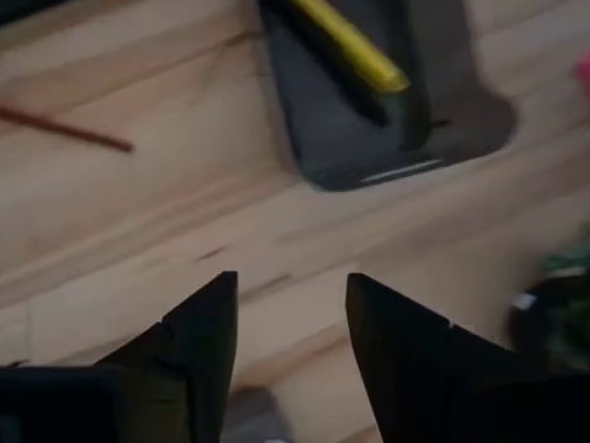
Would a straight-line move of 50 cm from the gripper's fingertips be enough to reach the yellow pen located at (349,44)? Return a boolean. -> True
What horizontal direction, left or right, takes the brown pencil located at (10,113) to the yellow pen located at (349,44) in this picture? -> Right
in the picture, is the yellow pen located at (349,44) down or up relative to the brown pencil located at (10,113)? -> Up
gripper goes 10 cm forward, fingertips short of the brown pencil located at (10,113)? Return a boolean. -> True
